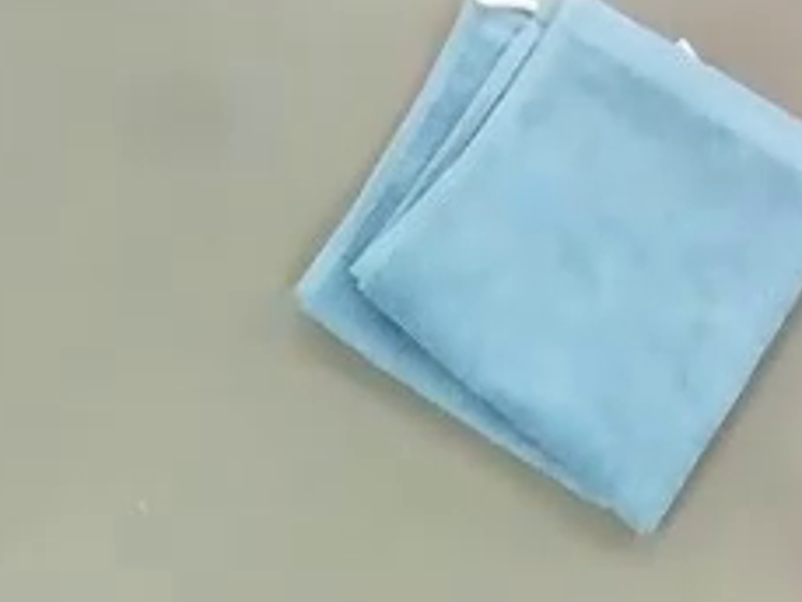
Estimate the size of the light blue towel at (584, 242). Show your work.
Real size: about 17.8 cm
Endpoints: (401, 129), (761, 352)
Size in the image = sqrt((761 - 401)^2 + (352 - 129)^2) = 423 px
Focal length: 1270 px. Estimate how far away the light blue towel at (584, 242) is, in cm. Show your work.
Depth = focal length * real size / size in the image = 1270 * 17.8 / 423 = 53.4 cm
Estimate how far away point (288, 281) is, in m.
0.541
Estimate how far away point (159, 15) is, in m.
0.569
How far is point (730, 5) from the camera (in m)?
0.523
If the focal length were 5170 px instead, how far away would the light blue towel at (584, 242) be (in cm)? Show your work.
Depth = focal length * real size / size in the image = 5170 * 17.8 / 423 = 217.6 cm
